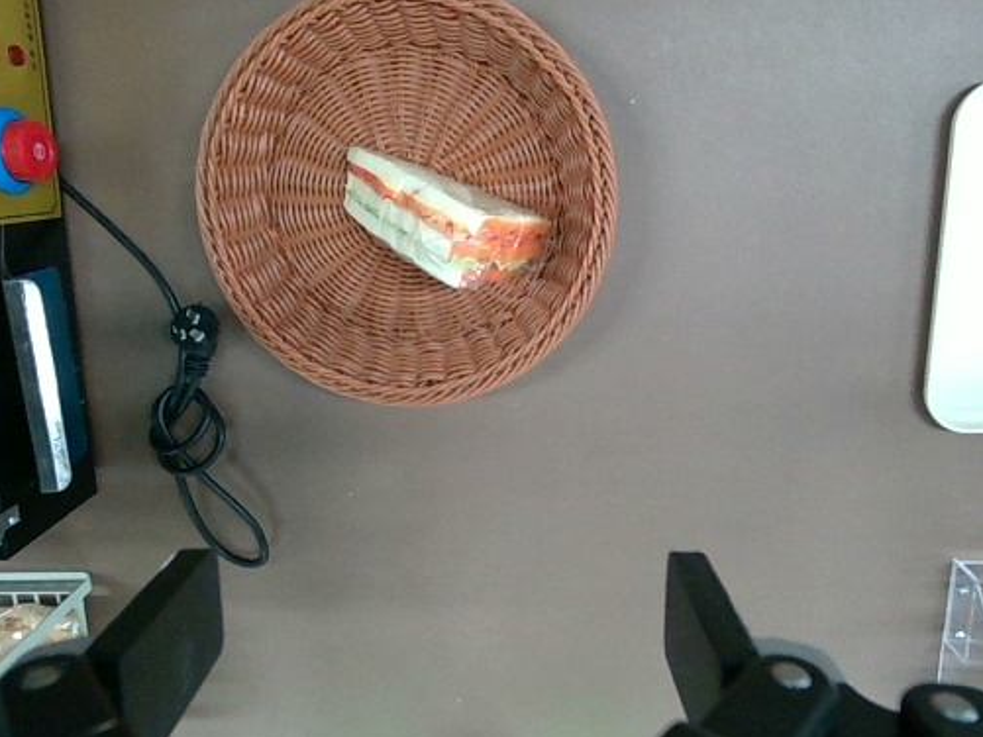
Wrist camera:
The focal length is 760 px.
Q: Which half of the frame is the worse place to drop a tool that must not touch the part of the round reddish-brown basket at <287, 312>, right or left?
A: left
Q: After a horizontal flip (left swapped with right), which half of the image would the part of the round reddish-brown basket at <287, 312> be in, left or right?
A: right
